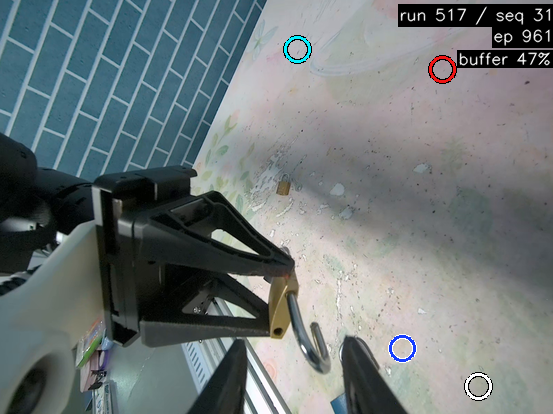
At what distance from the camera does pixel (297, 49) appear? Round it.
0.48 m
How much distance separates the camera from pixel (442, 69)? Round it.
0.26 m
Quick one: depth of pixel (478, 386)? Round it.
0.17 m
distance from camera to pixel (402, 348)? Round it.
0.21 m
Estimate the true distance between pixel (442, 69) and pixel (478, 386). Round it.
0.29 m
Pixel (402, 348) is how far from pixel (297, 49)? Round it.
0.50 m
